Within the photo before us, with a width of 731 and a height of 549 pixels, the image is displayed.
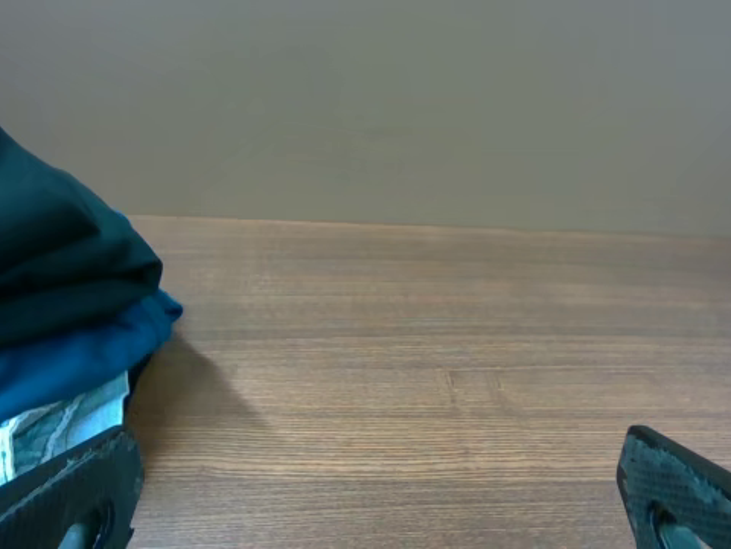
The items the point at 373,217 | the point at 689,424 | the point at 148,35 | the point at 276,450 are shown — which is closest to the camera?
the point at 276,450

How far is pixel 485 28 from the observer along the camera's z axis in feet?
1.681

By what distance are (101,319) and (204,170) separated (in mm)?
350

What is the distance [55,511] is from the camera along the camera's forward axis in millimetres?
73

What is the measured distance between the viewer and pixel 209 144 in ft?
1.879

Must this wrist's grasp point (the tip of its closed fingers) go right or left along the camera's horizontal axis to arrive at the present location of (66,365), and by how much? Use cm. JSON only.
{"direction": "left", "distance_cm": 15.5}

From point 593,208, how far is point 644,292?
0.504ft

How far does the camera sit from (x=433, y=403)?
35.2 cm

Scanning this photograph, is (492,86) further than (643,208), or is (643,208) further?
(643,208)

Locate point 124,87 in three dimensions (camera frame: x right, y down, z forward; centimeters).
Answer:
(-26.0, -20.1, 54.0)

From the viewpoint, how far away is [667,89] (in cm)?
54.6

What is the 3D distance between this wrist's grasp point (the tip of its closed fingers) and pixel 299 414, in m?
0.255

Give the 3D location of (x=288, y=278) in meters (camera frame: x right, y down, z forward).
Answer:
(-0.076, 0.004, 0.496)

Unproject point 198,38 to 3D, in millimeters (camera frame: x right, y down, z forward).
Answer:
(-172, -244, 516)

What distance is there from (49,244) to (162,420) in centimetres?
13.8

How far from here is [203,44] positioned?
51.9cm

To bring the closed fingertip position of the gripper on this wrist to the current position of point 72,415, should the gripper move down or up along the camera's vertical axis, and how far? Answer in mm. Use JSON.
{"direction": "down", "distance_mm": 41}

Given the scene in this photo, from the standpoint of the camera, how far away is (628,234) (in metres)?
0.636

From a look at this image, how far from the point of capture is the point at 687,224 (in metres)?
0.634

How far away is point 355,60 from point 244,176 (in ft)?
0.608

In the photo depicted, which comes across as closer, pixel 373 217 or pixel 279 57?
pixel 279 57

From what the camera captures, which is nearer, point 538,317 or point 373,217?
point 538,317

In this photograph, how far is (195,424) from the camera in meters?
0.326

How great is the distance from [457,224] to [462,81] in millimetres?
174

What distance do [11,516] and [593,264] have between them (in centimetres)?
58.1

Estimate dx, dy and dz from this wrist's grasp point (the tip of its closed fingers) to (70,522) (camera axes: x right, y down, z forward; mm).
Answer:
(-48, 4, -19)

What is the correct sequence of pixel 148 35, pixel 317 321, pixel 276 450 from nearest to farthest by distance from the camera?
1. pixel 276 450
2. pixel 317 321
3. pixel 148 35
